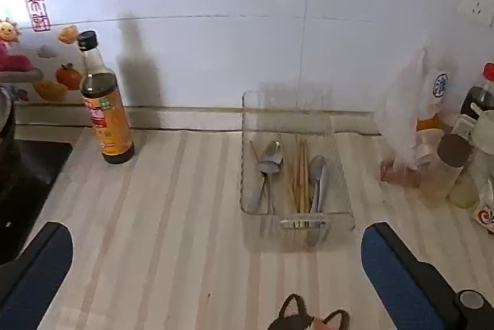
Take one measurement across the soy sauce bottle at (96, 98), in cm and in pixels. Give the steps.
Physical span ≈ 5.8 cm
Edges: (84, 102), (119, 93)
Apparent span = √((119 - 84)² + (102 - 93)²) = 36 px
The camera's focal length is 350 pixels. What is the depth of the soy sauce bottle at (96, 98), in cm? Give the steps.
Depth = focal length · physical span / apparent span = 350 · 5.8 / 36 = 56.4 cm
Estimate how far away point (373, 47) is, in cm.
53.0
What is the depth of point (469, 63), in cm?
51.0
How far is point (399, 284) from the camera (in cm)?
8.5
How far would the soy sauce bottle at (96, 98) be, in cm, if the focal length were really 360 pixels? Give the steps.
Depth = focal length · physical span / apparent span = 360 · 5.8 / 36 = 58.0 cm
